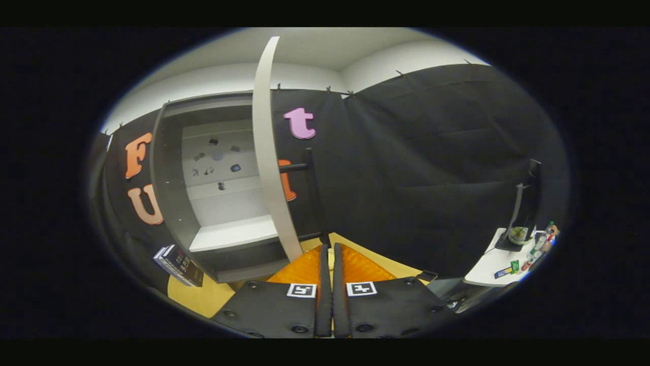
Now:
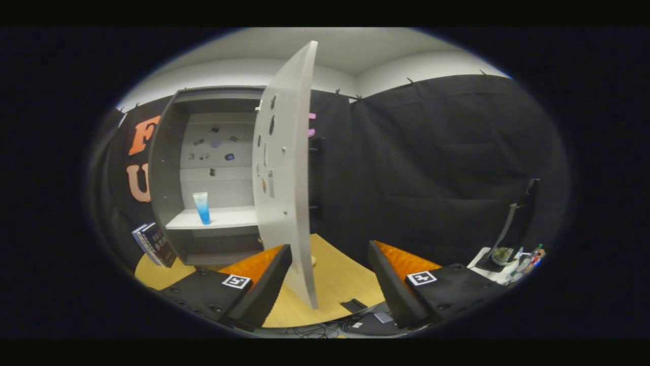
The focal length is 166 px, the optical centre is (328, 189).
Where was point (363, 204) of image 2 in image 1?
[373, 198]
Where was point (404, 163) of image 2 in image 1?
[408, 154]
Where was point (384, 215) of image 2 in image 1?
[396, 206]
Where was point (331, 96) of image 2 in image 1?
[323, 94]
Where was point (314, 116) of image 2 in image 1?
[310, 116]
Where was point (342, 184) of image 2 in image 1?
[349, 181]
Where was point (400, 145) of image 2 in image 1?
[402, 137]
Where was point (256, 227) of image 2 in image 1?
[277, 238]
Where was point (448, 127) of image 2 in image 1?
[446, 115]
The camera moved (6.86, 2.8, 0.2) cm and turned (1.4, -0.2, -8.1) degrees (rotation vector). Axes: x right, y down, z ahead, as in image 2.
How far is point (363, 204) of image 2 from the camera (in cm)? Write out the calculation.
Same point in image 1: (373, 198)
Lens distortion: small
With the camera's turn undone = (373, 198) rotated by (-1.4, 0.2, 8.1) degrees = (372, 208)
Shift in x = 372 − 363 = 9 px, too small to triangulate
Depth by eye ≈ 124.5 cm
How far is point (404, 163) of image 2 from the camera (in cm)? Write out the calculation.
Same point in image 1: (408, 154)
Lens distortion: too large to triangulate
Depth by eye ≈ 99.1 cm
